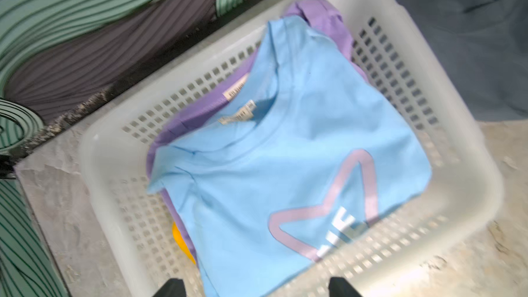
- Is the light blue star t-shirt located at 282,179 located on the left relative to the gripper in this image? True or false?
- false
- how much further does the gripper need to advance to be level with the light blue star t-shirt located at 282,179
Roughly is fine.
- 13cm forward.
